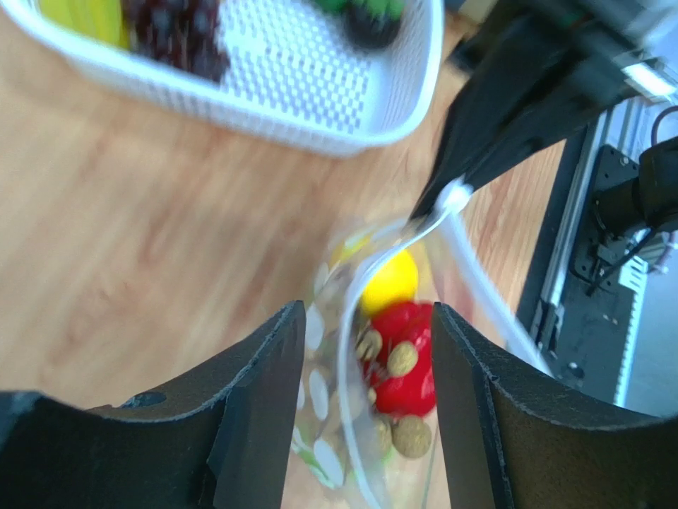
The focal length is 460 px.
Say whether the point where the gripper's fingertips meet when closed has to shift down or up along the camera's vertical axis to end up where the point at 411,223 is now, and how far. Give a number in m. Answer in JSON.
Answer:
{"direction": "up", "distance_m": 0.038}

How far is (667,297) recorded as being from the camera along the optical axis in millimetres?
566

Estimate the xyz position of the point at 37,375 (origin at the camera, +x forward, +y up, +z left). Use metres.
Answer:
(0.365, -0.093, 0.231)

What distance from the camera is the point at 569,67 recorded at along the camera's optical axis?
0.178 metres

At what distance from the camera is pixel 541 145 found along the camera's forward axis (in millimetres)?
210

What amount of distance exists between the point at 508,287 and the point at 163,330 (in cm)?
35.8

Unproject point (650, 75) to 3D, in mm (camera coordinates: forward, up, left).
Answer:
(179, 73, -128)

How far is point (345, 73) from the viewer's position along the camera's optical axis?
1.653 feet

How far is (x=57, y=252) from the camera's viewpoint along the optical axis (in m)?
0.389

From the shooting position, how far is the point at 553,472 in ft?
0.170

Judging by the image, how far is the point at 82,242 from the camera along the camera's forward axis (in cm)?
39.6

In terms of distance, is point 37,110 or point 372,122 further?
point 372,122

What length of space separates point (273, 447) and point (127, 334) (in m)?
0.327

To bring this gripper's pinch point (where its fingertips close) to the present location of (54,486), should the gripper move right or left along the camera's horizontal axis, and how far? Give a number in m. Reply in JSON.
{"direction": "left", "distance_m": 0.033}

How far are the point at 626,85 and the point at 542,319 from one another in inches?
15.08

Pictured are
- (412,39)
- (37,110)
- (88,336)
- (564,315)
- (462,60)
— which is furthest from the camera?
(564,315)

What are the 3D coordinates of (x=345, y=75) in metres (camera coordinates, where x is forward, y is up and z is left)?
(0.503, 0.195, -0.008)

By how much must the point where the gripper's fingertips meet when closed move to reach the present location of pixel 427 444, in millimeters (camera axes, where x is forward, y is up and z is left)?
(168, -113, -53)

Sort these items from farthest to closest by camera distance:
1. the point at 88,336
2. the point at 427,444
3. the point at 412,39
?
the point at 412,39
the point at 88,336
the point at 427,444

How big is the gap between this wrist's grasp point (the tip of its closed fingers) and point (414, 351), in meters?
0.176

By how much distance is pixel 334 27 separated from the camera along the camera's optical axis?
51.3 cm

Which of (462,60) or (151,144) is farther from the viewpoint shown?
(151,144)

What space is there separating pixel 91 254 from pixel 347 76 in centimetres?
30.9

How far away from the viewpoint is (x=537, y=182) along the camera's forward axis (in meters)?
0.554

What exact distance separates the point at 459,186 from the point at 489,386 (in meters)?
0.166

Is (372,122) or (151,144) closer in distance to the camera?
(151,144)

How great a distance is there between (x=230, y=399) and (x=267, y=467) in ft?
0.096
